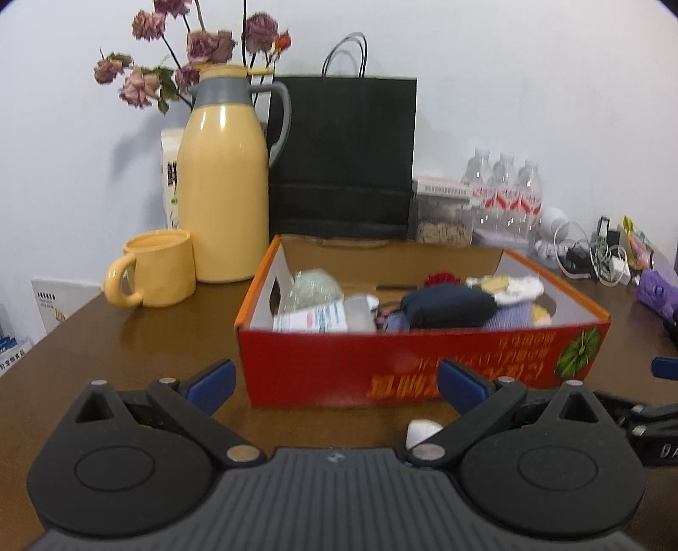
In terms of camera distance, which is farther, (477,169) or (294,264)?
(477,169)

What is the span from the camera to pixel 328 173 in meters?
0.52

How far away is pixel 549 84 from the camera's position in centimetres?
50.4

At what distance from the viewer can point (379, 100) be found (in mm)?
464

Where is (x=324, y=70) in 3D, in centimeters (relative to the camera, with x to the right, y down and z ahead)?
(-2.5, -42.5, 53.2)

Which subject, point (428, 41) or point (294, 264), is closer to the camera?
point (294, 264)

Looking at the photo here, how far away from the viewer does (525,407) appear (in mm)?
80

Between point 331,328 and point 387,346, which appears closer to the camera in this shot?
point 387,346

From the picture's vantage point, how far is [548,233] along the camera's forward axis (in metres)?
0.58

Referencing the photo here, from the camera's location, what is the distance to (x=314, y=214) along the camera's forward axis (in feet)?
1.78

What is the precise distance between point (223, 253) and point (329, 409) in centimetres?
27.7

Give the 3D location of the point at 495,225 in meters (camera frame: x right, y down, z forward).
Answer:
(0.329, -0.121, 0.593)

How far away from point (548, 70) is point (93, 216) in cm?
122.3

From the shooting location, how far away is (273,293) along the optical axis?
30.4 cm

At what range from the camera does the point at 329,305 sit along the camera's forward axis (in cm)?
24.3

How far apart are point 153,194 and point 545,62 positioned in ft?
3.25

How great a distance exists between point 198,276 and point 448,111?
22.41 inches

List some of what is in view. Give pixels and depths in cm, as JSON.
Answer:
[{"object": "desk", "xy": [170, 339], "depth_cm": 29.3}]
